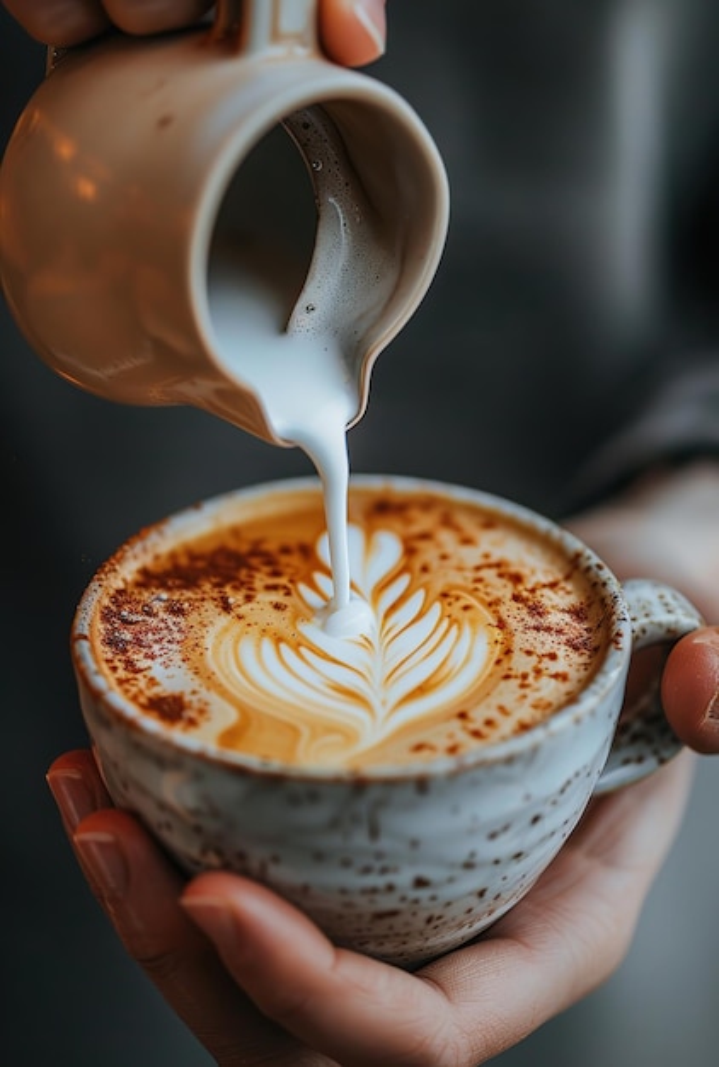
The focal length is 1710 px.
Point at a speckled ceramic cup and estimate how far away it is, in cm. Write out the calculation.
Position in the image: (389, 815)
Opposite edges: (113, 795), (675, 749)
Apparent size = sqrt((675 - 113)^2 + (795 - 749)^2) = 564 px
Actual size ≈ 9.9 cm
Depth = focal length * actual size / apparent size = 1710 * 9.9 / 564 = 30.0 cm
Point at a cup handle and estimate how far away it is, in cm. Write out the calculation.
Position in the image: (646, 711)
Opposite edges: (627, 784), (665, 585)
Apparent size = sqrt((665 - 627)^2 + (784 - 585)^2) = 203 px
Actual size ≈ 4.3 cm
Depth = focal length * actual size / apparent size = 1710 * 4.3 / 203 = 36.2 cm
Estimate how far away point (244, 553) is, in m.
0.386
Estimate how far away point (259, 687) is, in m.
0.332
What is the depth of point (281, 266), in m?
0.345
